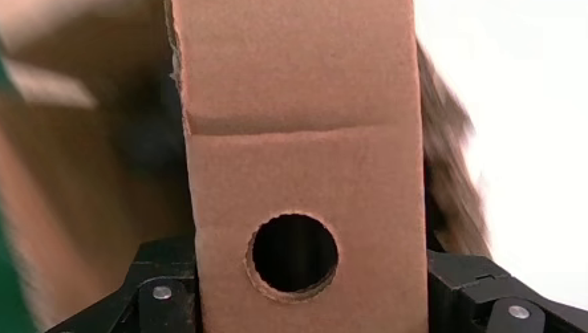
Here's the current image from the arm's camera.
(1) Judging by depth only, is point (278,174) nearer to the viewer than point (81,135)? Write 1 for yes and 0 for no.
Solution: 1
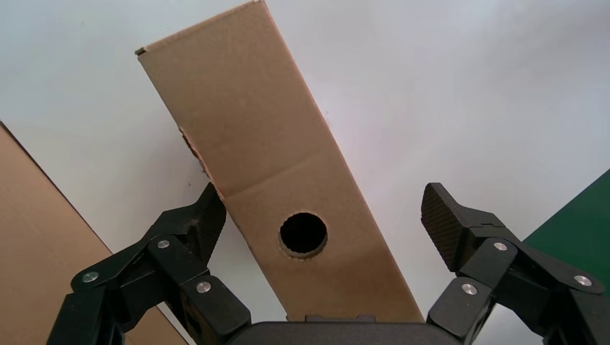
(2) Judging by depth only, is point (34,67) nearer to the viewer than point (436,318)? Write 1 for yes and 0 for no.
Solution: 0
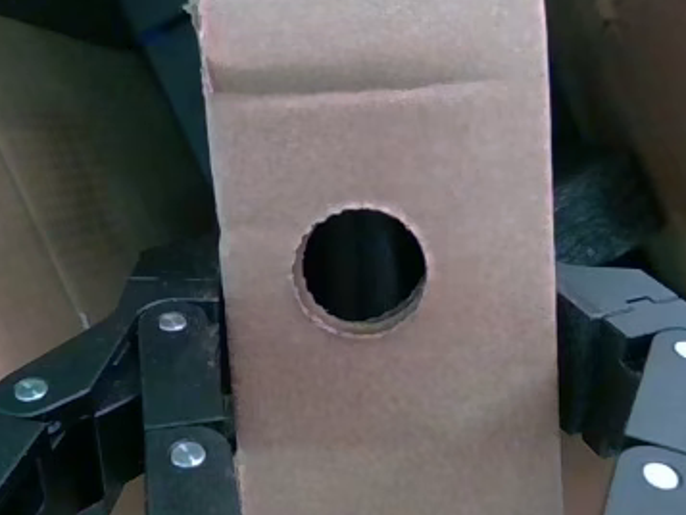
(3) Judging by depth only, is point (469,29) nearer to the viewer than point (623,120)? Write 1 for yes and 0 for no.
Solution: 1
